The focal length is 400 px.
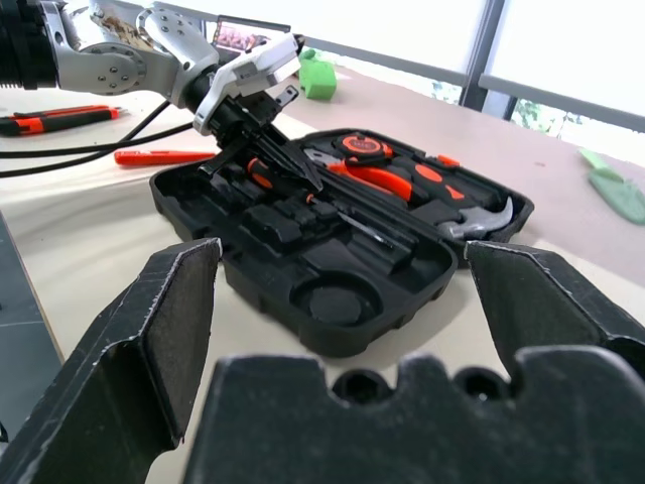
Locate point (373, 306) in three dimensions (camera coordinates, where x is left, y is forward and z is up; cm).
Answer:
(-3.6, 25.8, -4.3)

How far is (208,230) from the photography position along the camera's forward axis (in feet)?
0.982

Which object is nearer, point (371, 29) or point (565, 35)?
point (565, 35)

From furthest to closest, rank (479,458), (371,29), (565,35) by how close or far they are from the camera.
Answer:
(371,29), (565,35), (479,458)

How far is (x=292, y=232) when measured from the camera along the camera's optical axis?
1.021 ft

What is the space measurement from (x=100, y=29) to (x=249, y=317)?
232mm

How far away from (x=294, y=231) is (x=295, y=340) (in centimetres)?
9.7

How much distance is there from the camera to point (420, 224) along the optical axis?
32.5 centimetres

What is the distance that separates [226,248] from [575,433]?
0.870 ft

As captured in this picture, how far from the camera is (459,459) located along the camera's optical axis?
3.9 cm

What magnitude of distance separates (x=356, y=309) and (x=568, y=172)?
1.489ft

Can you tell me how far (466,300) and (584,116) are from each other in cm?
67.1

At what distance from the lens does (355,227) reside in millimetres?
328

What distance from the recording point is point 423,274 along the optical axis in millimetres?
295

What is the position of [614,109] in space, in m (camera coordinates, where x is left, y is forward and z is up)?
(-0.539, 0.720, 0.237)

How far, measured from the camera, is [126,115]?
543 mm

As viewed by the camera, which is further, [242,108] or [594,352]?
[242,108]

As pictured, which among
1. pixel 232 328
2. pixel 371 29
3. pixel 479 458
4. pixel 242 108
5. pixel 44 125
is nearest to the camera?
pixel 479 458

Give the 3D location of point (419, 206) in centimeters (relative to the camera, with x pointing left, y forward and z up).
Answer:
(-9.7, 38.0, 3.2)

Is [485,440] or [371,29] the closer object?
[485,440]

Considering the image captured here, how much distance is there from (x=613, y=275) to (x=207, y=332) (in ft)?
1.236

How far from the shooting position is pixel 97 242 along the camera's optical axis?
30.2 centimetres

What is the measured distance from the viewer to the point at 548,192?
48.6cm
